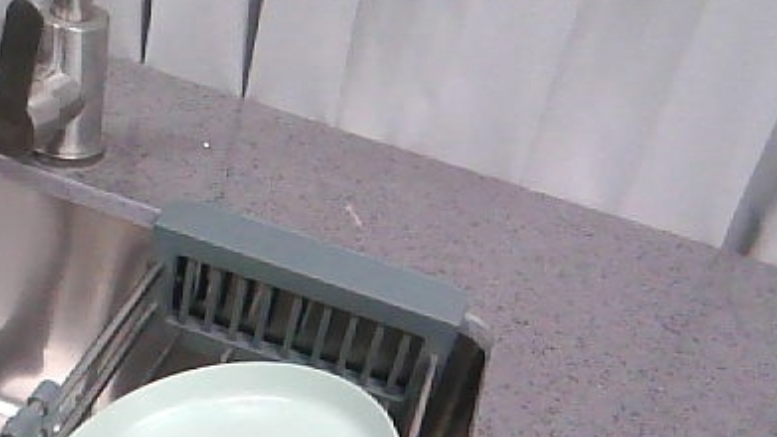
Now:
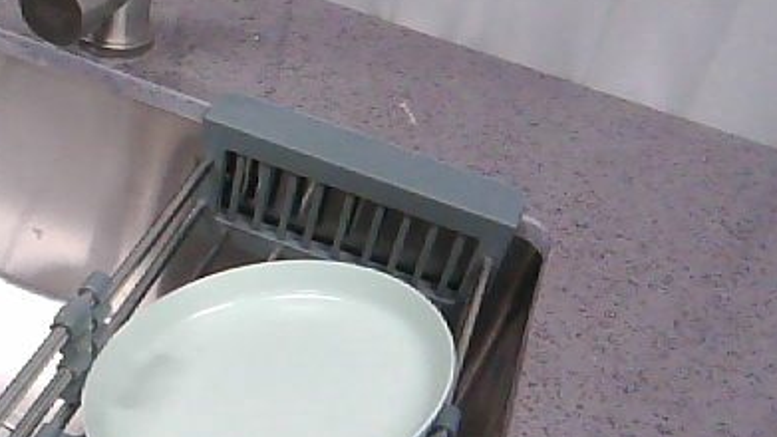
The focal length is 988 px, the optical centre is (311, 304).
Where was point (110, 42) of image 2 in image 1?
[62, 153]
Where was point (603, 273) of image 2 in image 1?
[544, 369]
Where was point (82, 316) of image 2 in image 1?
[31, 426]
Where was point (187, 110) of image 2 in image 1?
[139, 216]
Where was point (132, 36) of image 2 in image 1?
[84, 146]
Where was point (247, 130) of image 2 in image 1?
[197, 235]
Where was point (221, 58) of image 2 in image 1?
[171, 165]
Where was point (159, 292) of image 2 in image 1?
[111, 397]
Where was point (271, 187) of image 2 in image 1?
[221, 290]
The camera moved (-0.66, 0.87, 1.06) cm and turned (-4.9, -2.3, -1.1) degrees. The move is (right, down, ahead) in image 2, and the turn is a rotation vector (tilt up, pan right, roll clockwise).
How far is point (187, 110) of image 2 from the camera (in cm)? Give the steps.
Same point in image 1: (139, 216)
Lens distortion: small
Without the rotation = (139, 216) rotated by (4.9, 2.3, 1.1) degrees = (180, 128)
Disparity in y = 128 - 110 = 18 px
Pixels from centre = 128 - 304 = -176 px
Depth = (focal length × move down - pixels from centre × move ahead) / disparity = (988 × 0.87 - (-176) × 1.06) / 18 = (859.56 - (-186.56)) / 18 = 1046.12 / 18 = 58.1 cm
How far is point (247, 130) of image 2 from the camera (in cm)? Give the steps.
Same point in image 1: (197, 235)
Lens distortion: small
Without the rotation = (197, 235) rotated by (4.9, 2.3, 1.1) degrees = (238, 148)
Disparity in y = 148 - 130 = 18 px
Pixels from centre = 148 - 304 = -156 px
Depth = (focal length × move down - pixels from centre × move ahead) / disparity = (988 × 0.87 - (-156) × 1.06) / 18 = (859.56 - (-165.36)) / 18 = 1024.92 / 18 = 56.9 cm
